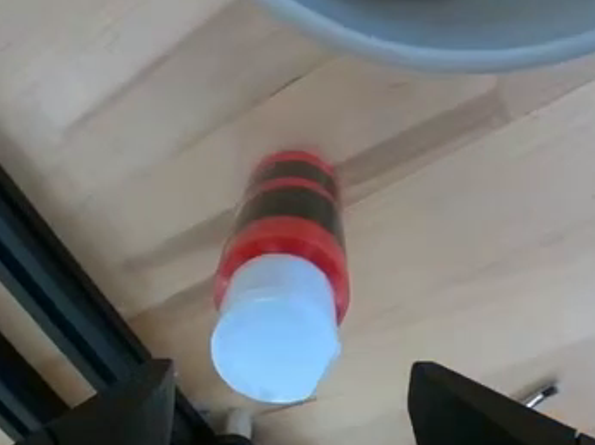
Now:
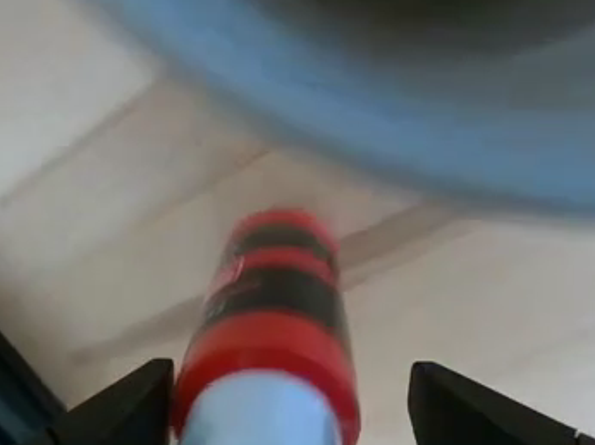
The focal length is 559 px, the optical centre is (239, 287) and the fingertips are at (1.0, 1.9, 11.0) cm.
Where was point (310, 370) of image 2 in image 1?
[316, 257]
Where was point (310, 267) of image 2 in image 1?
[316, 189]
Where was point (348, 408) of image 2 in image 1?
[342, 286]
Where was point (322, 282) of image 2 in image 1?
[326, 200]
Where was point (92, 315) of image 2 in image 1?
[138, 228]
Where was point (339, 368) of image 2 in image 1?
[338, 259]
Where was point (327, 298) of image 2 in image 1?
[329, 213]
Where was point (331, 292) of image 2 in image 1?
[332, 210]
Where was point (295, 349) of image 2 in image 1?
[306, 241]
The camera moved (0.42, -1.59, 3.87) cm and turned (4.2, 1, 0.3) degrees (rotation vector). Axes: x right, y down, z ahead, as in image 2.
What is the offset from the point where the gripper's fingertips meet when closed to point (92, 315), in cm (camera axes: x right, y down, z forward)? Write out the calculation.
Same point in image 1: (138, 228)
Lens distortion: small
With the camera's turn undone = (138, 228) rotated by (-4.2, -1, -0.3) degrees = (128, 270)
Parallax in y = 270 - 315 = -45 px
Pixels from centre = 270 - 287 = -17 px
Depth = (focal length * move down - pixels from centre * move ahead) / parallax = (559 * (-1.59) - (-17) * 3.87) / (-45) = (-888.81 - (-65.79)) / (-45) = -823.02 / (-45) = 18.3 cm
Right of the camera = (x - centre x) * depth / focal length = (92 - 239) * 18.3 / 559 = -4.8 cm
Down from the camera = (y - centre y) * depth / focal length = (315 - 287) * 18.3 / 559 = 0.9 cm
Offset = (right, down, depth) - fingertips = (-4.8, 0.9, 18.3) - (1.0, 1.9, 11.0) = (-5.8, -1.0, 7.3) cm
Between the fingers? no
